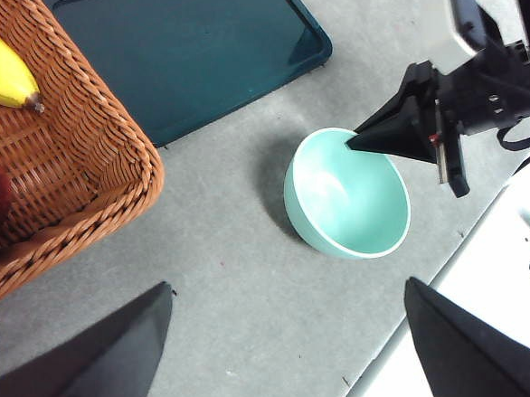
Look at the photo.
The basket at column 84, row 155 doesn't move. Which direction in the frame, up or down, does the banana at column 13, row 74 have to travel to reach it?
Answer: down
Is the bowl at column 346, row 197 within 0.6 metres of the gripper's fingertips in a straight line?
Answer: yes
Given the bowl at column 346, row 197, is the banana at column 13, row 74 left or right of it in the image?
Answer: left
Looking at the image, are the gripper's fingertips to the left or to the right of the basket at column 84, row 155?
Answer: right
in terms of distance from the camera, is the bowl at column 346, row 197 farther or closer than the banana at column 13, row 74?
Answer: farther
